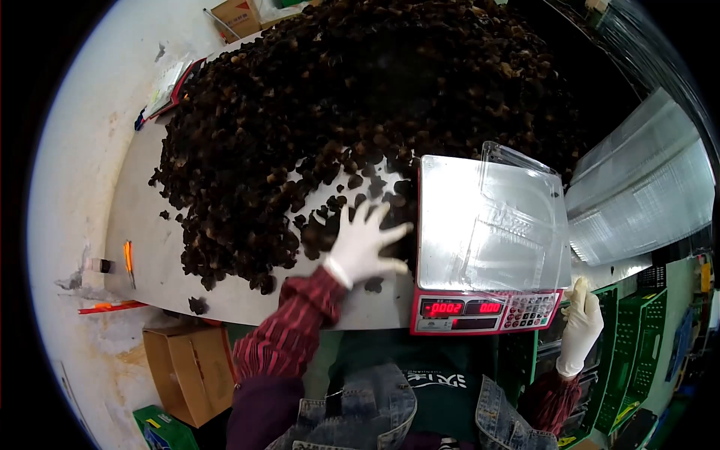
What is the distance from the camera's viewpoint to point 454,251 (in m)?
0.333

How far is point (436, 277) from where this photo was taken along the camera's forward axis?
0.327 m

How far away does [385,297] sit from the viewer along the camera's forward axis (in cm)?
42.8

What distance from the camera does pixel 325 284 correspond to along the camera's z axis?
33.1cm

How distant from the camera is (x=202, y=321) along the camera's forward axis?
4.222 feet

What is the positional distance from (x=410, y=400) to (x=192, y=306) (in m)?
0.550

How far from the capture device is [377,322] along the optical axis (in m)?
0.422

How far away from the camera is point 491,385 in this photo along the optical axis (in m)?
0.255

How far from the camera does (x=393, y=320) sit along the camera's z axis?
1.376 feet

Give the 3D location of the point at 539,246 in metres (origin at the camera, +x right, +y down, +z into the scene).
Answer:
(0.274, 0.017, 0.329)

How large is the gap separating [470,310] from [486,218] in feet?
0.520

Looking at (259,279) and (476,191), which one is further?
(259,279)

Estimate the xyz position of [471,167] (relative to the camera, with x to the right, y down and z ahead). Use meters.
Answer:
(0.158, -0.119, 0.366)

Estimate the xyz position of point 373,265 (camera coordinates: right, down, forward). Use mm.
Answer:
(-11, 45, 367)

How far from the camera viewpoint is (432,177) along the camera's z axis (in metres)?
0.359

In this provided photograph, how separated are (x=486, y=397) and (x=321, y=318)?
0.877ft

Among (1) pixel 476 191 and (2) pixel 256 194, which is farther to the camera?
(2) pixel 256 194

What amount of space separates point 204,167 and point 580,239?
0.940 meters

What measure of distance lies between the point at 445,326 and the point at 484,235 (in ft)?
0.558

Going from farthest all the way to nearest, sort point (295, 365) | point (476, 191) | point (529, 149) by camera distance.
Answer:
1. point (529, 149)
2. point (476, 191)
3. point (295, 365)

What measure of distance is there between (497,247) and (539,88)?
1.287ft

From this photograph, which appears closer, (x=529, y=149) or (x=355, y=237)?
(x=355, y=237)

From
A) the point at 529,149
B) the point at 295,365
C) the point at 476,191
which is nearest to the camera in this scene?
the point at 295,365
